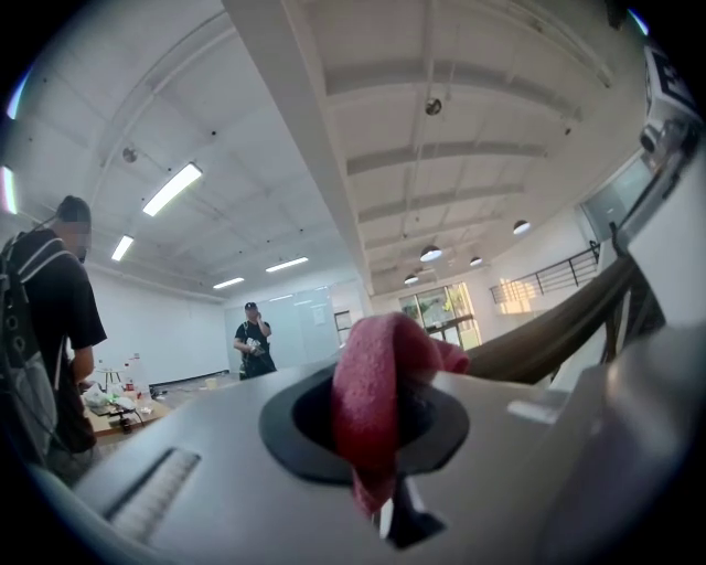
[request] Give an estimate of the distance between point x=256, y=364 and point x=461, y=210. In metres, please. No need to be exact.
[reply] Best guess: 6.4 m.
[request] How much distance separates the camera from point x=275, y=321? In metres, please. No need to be exact.
[reply] Roughly 4.9 m from the viewpoint.
[request] At what distance from the camera does point x=461, y=210 appear? In metres, please. No need to be exact.
[reply] Roughly 4.6 m from the viewpoint.
[request] how far away is point x=441, y=136 from the camera in this shot
In metres, please. No need to be exact.
[reply] Approximately 2.3 m.
[request] Looking at this photo, what's the depth of point x=503, y=212? In metres, please. No need to be exact.
[reply] Close to 4.8 m.
